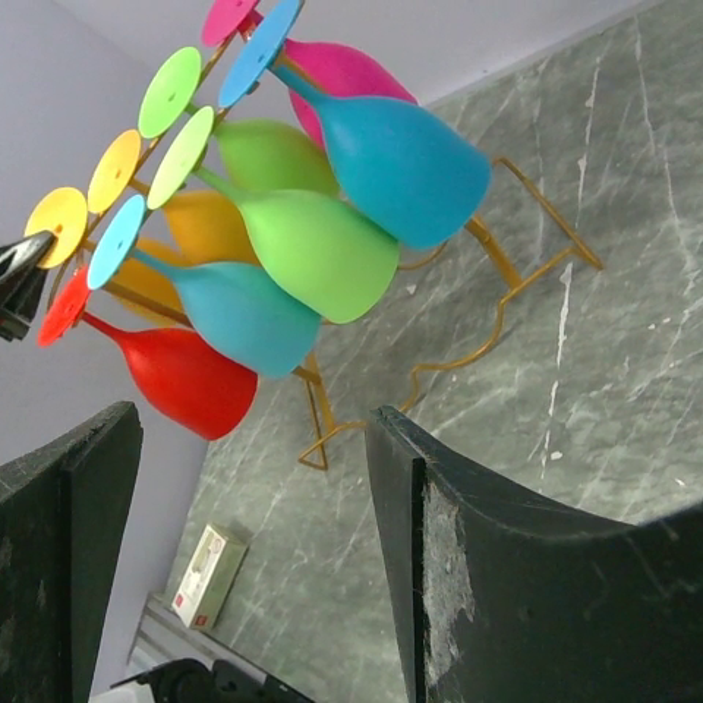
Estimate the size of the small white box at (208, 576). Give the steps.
Physical size ≈ 11.7 cm
Edge pixels: (186, 626), (229, 533)
Size in pixels = √((229 − 186)² + (626 − 533)²) = 102 px
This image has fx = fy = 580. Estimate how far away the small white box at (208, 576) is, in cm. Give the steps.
Distance from the camera = focal length × physical size / size in pixels = 580 × 11.7 / 102 = 66.5 cm
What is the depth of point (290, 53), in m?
0.42
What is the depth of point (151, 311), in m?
0.54
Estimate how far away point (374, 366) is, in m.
0.65
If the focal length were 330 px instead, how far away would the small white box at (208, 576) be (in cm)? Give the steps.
Distance from the camera = focal length × physical size / size in pixels = 330 × 11.7 / 102 = 37.9 cm
